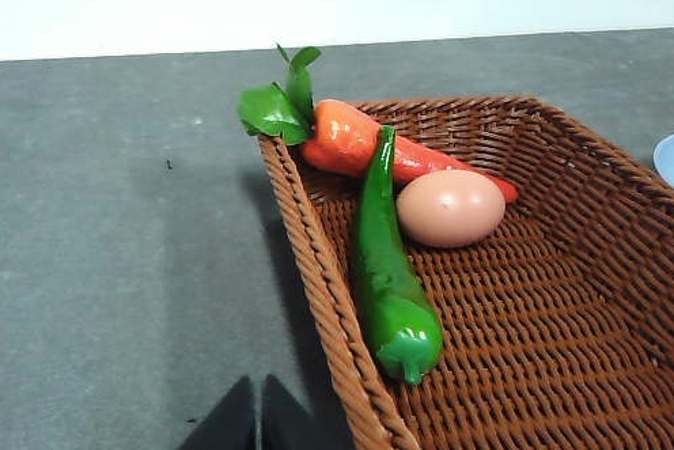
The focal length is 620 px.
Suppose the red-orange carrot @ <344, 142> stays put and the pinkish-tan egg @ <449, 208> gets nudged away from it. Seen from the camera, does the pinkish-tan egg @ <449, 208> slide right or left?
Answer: right
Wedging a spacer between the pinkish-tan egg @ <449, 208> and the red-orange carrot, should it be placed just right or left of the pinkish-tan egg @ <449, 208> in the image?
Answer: left
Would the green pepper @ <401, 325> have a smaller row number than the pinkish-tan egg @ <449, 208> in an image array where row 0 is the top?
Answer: no
